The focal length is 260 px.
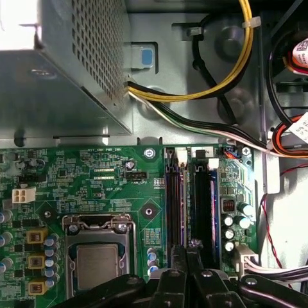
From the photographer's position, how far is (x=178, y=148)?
19.0 centimetres

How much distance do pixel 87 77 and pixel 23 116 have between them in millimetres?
54

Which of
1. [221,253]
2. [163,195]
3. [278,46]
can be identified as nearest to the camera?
[278,46]

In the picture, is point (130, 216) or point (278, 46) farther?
point (130, 216)

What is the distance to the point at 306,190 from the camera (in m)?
0.202

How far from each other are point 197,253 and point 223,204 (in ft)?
0.207

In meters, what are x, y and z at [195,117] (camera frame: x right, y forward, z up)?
(0.033, 0.202, 0.029)

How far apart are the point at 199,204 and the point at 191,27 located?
141 millimetres

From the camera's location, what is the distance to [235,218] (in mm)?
183

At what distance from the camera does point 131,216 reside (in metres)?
0.189

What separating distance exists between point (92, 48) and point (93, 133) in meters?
0.105

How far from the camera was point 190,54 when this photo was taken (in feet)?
0.672

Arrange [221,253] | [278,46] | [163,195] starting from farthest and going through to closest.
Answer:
[163,195] → [221,253] → [278,46]

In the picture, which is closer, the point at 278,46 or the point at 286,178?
the point at 278,46

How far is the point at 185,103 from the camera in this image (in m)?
0.202

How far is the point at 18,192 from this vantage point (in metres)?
0.186

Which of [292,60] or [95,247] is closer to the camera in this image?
[292,60]

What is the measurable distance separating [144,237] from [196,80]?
5.08 inches

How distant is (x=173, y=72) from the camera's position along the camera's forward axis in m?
0.205

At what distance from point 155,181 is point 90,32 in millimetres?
121

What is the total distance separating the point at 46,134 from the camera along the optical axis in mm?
187

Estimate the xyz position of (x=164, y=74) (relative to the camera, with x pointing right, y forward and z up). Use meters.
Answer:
(0.009, 0.205, 0.064)

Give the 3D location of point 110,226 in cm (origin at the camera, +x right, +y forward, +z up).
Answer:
(-3.2, 18.8, -5.3)
